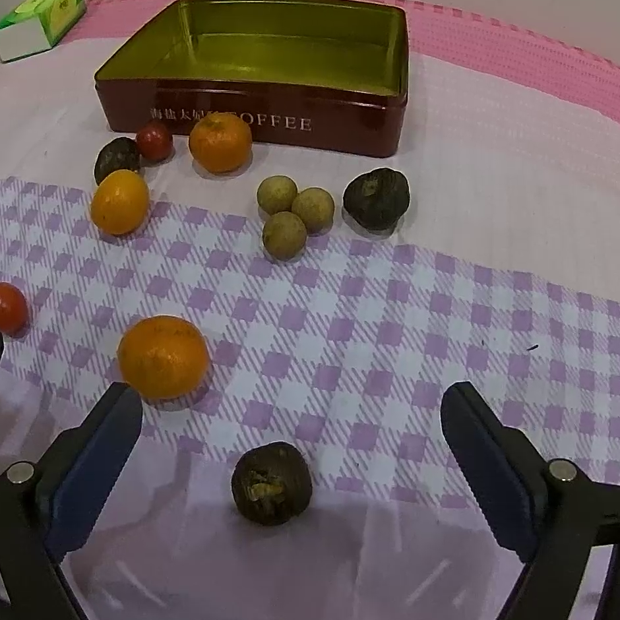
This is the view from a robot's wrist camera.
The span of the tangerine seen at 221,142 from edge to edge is 41 mm.
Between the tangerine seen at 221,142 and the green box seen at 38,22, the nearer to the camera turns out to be the tangerine.
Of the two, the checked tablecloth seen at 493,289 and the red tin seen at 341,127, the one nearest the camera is the checked tablecloth.
